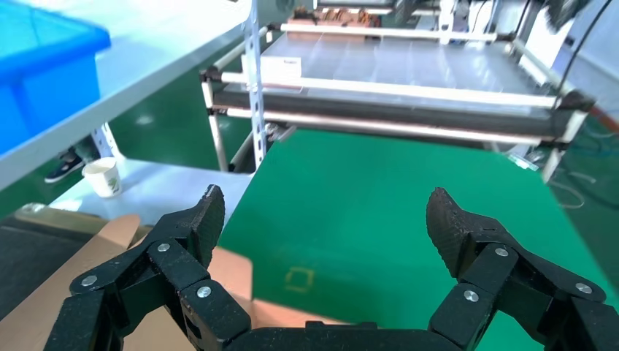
Check the length of the paper cup at (99,172). 94 millimetres
What's the depth to the paper cup at (99,172)? 732 millimetres
